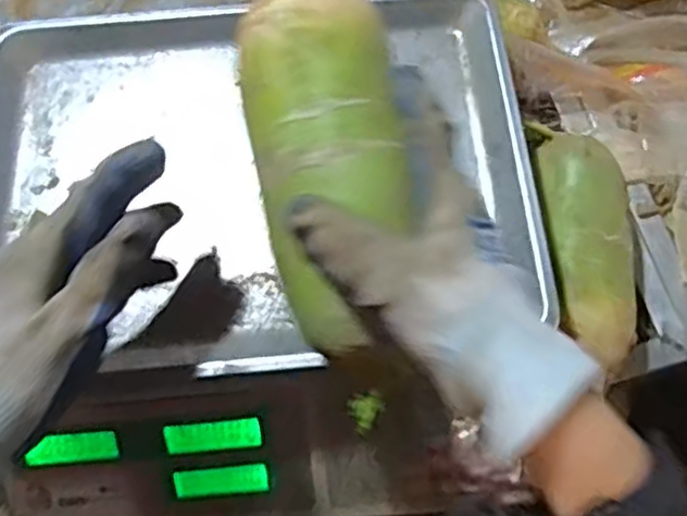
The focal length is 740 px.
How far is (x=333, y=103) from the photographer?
34.1cm

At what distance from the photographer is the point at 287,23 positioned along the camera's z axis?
0.353 meters

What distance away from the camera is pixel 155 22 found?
1.601ft

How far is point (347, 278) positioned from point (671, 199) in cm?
35.1

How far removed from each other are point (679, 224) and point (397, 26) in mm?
257

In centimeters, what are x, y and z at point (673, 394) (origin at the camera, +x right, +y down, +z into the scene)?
(60.2, 24.0, 137.6)

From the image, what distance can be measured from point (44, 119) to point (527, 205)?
30.9 centimetres

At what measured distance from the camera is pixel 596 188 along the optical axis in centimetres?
47.4

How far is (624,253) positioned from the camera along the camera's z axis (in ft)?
1.551

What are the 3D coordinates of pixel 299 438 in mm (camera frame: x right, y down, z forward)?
(-25, 102, 452)

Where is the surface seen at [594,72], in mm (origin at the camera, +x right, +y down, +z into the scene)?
(191, -142, 544)

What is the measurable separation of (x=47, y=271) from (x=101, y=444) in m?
0.181

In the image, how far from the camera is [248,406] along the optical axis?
438 millimetres

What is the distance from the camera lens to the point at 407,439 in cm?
45.4

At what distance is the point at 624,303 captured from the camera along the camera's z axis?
0.468 m

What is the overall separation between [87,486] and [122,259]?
0.703ft

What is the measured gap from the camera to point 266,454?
0.458 meters
